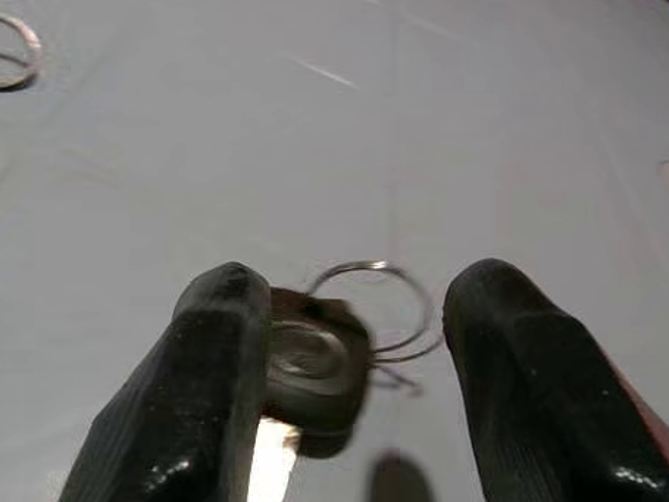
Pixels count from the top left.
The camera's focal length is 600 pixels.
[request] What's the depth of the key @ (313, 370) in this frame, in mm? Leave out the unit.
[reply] 126
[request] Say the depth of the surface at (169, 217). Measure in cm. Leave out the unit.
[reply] 16.0
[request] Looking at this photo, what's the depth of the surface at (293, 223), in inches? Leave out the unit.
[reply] 6.9
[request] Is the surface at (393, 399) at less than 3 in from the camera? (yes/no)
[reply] No
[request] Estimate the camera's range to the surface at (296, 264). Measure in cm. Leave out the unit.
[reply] 16.3
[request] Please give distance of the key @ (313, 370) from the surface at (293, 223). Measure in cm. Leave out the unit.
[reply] 6.0
